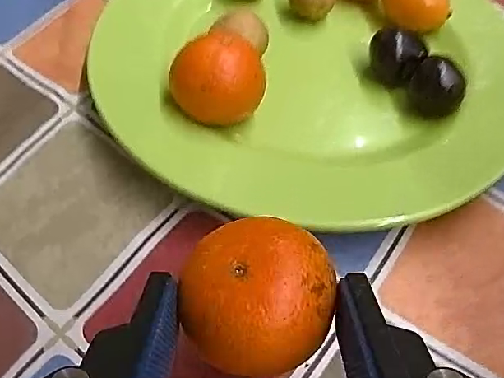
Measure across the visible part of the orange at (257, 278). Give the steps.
Actual size ≈ 3.8 cm
Endpoints: (257, 217), (257, 377)
Apparent size = 377 − 217 = 160 px
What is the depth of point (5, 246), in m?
0.183
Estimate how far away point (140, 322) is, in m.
0.093
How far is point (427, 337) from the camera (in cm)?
16.3
